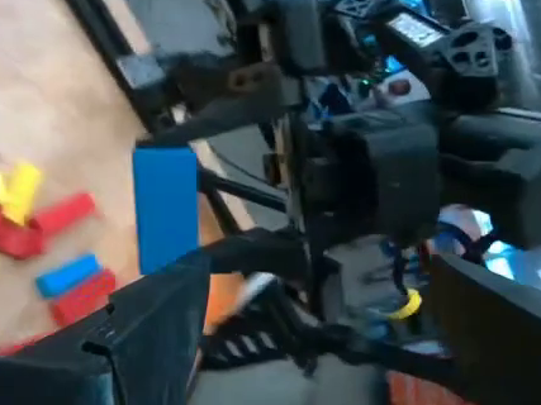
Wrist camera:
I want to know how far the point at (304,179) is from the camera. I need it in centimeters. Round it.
Around 23 cm.
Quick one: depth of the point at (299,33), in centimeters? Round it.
Around 21 cm.
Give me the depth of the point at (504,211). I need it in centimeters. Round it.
Around 20 cm.
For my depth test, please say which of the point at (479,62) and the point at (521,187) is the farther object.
The point at (479,62).
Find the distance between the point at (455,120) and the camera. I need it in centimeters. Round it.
Around 24 cm.
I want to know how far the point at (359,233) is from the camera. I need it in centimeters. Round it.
Around 23 cm.
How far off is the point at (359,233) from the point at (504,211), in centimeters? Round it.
Around 8 cm.
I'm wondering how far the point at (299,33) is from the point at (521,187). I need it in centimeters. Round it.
Around 13 cm.
